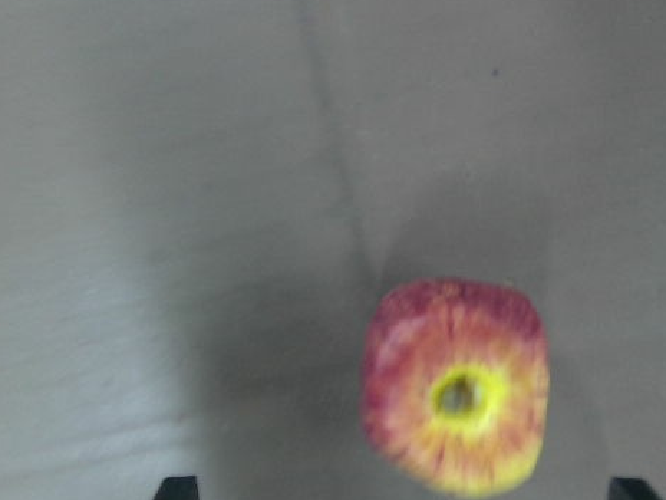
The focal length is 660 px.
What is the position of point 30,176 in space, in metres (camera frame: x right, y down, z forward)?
(-0.130, -0.032, 0.288)

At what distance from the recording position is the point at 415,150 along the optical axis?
0.284 m

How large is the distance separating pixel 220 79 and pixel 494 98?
0.380 feet

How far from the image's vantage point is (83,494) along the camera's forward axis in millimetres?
297

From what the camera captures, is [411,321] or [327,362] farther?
[327,362]

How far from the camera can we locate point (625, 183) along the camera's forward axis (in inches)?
11.14

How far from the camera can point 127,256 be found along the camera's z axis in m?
0.289

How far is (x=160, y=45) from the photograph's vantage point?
0.283m

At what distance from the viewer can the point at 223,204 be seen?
0.941 feet

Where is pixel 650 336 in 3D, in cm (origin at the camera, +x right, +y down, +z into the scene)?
(13.9, 3.8, 28.7)

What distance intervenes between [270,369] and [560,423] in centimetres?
13.0

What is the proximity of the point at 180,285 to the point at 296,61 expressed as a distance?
0.108 metres

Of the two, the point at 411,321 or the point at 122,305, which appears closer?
the point at 411,321

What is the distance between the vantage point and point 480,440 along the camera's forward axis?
0.750ft

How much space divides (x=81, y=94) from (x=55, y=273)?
0.256 ft

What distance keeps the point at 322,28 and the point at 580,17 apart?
0.353ft

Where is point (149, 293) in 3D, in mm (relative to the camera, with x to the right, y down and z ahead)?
(-80, 19, 290)

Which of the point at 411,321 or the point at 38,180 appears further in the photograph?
the point at 38,180

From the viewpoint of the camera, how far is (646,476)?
0.956ft

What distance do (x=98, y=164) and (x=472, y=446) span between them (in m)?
0.192

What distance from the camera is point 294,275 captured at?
288mm
